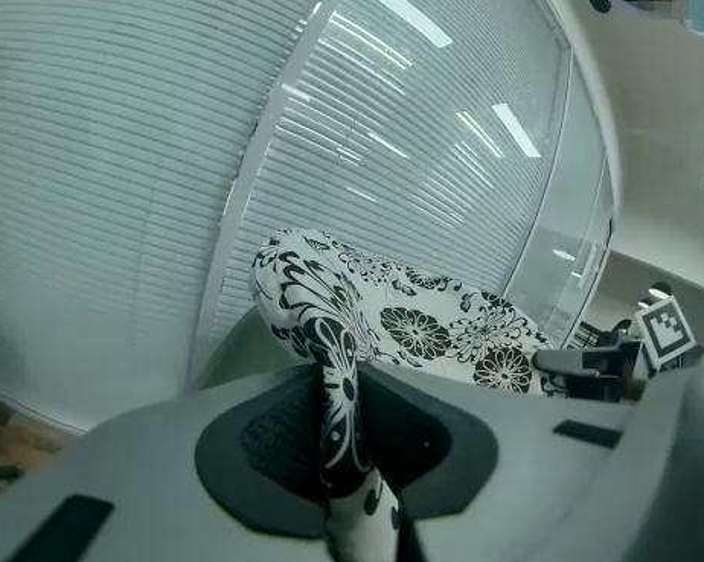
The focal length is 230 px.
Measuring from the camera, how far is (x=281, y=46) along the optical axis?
0.280 metres

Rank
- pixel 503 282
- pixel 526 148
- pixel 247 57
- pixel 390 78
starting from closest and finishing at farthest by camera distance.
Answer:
pixel 247 57 → pixel 390 78 → pixel 526 148 → pixel 503 282

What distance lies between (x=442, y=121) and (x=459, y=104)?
7.0cm

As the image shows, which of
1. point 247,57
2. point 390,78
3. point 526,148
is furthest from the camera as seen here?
point 526,148

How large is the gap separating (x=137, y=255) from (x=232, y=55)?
1.462ft

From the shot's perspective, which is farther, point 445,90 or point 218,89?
point 445,90

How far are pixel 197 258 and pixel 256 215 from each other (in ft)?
0.526

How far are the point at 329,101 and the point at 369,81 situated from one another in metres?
0.097

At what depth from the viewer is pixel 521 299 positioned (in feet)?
2.895

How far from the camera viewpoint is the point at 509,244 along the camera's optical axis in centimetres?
83.6

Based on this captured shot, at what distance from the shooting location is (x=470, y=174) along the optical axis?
58.5cm

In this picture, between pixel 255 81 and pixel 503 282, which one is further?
pixel 503 282

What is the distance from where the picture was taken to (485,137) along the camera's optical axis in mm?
528

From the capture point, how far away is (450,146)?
51.6cm

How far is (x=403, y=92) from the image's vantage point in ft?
1.320

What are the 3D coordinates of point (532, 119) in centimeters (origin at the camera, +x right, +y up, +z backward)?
(59.9, 49.5, -53.1)

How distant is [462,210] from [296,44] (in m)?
0.610

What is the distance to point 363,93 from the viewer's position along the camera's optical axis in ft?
1.267

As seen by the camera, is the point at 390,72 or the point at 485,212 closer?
the point at 390,72

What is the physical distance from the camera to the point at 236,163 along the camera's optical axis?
14.75 inches

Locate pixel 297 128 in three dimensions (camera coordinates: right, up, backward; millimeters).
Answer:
(-106, 303, -389)

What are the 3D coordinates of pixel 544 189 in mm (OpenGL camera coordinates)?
(783, 339, -735)

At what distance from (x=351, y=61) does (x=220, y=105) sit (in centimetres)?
27.5
